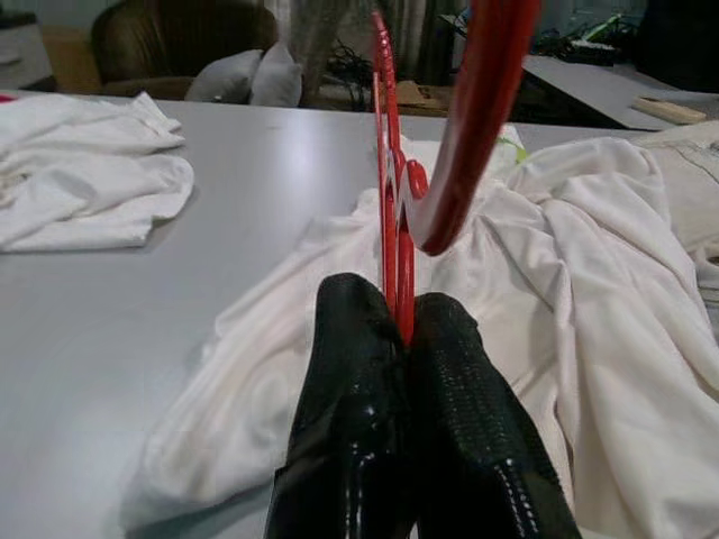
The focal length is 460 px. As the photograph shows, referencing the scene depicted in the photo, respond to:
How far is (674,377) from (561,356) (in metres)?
0.046

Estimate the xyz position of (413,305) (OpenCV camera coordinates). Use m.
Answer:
(0.010, 0.008, 0.088)

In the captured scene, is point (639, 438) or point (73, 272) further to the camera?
point (73, 272)

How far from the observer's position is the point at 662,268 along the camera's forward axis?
0.772ft

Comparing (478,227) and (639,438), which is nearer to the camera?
(639,438)

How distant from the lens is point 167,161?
470 millimetres

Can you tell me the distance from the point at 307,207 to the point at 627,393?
1.099 ft

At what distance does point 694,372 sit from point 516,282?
98mm

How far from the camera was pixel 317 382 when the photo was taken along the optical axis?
64mm

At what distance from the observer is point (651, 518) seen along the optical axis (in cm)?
15.2

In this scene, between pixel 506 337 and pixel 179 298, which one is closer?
pixel 506 337

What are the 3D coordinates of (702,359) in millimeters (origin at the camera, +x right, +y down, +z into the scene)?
(140, 40, 187)

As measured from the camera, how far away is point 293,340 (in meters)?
0.274

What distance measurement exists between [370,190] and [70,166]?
285mm

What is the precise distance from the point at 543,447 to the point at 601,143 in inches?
12.87

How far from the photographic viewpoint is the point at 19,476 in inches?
8.47

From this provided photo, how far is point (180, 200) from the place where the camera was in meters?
0.437

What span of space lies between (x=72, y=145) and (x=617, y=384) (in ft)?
1.749

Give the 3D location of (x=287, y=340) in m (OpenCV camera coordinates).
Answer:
(-0.044, 0.046, 0.273)

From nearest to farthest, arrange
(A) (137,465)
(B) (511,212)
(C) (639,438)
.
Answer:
(C) (639,438) → (A) (137,465) → (B) (511,212)

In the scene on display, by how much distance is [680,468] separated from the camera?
0.155m

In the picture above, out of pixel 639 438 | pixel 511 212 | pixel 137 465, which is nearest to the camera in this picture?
pixel 639 438

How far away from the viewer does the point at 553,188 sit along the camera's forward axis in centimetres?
32.2
